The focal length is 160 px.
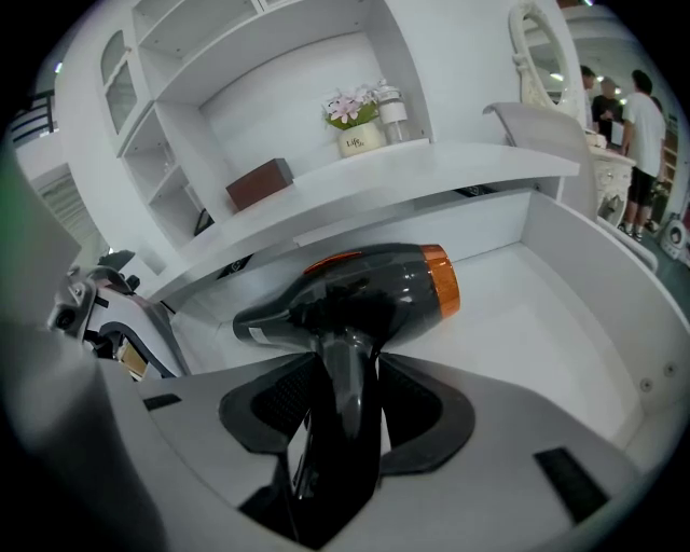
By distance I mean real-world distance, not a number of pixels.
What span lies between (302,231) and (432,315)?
4.34 inches

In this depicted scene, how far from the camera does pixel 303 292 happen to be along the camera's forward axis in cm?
12.0

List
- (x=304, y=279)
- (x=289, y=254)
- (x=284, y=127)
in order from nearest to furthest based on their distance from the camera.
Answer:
(x=304, y=279) → (x=289, y=254) → (x=284, y=127)

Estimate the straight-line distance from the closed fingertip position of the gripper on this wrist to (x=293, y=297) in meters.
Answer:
0.052

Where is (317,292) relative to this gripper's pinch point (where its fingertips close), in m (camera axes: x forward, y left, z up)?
(0.007, 0.013, 0.040)

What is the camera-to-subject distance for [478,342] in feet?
0.385

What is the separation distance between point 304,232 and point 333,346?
0.082 m

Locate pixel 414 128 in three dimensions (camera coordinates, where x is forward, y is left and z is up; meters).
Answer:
(0.375, -0.209, 0.443)

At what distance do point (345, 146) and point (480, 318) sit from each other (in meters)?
0.522

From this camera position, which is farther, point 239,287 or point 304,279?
point 239,287

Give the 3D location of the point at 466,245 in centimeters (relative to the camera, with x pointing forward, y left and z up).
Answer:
(17.3, -14.9, 3.6)

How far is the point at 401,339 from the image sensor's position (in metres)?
0.109

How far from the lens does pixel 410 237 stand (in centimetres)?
16.5

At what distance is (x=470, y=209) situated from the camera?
0.476 ft

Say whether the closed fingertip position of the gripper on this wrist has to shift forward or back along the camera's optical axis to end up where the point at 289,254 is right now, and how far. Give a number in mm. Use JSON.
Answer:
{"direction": "forward", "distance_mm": 69}

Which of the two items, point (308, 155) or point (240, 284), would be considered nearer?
point (240, 284)

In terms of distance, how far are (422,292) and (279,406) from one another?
10.5 cm

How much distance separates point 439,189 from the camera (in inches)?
3.86

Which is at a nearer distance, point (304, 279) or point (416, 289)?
point (416, 289)

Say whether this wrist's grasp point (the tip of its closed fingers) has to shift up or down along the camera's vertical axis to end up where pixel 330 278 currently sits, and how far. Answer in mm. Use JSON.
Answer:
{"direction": "up", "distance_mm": 50}

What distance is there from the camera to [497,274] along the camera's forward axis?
15.3 centimetres

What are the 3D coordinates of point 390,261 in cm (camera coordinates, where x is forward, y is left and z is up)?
(11.0, -3.1, 0.9)

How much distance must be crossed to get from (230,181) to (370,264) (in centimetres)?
73.8

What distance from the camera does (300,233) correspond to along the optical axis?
0.374 ft

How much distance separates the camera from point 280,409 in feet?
0.210

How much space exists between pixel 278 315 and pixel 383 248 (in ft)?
0.334

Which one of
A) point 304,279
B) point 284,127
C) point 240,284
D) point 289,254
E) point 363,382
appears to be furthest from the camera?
point 284,127
